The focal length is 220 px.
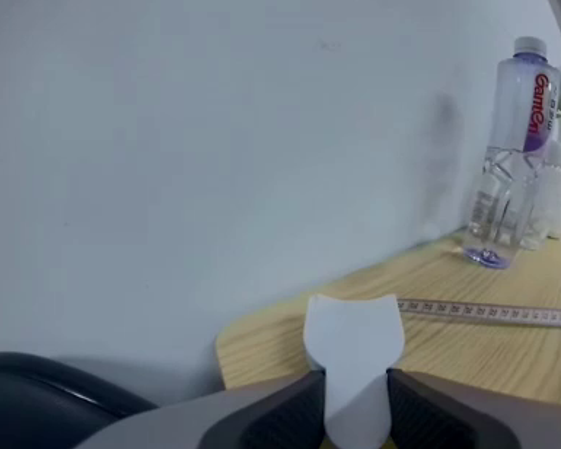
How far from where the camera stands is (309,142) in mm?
142

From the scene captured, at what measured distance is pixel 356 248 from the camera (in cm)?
18.1

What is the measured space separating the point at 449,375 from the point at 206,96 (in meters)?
0.199

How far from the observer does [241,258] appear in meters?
0.148

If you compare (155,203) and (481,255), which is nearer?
(155,203)

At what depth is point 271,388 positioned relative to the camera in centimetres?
7.1

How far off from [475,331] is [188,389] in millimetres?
227

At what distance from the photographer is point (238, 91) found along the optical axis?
12.1 cm

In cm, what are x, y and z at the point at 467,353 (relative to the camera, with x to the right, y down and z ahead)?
(10.6, 7.4, 8.2)

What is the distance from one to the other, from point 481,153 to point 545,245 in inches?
6.74

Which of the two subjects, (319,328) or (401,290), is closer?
(319,328)

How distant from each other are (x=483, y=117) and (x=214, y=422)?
14.41 inches

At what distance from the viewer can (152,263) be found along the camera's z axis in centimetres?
12.9

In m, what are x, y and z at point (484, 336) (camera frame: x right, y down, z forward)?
(0.128, 0.069, 0.089)

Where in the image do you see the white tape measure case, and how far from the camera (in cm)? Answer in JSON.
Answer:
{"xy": [351, 346], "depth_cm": 9.2}

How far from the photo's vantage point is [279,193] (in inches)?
5.72

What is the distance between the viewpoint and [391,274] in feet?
0.552

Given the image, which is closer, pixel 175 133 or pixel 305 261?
pixel 175 133
